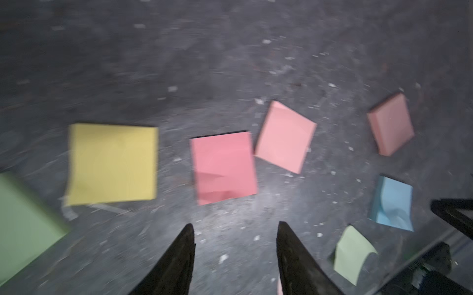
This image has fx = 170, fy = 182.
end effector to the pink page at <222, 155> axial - 0.118 m
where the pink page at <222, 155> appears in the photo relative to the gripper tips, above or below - above
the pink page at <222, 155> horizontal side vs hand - left
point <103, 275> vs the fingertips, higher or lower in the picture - lower
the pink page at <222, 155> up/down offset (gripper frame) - 0.022 m down
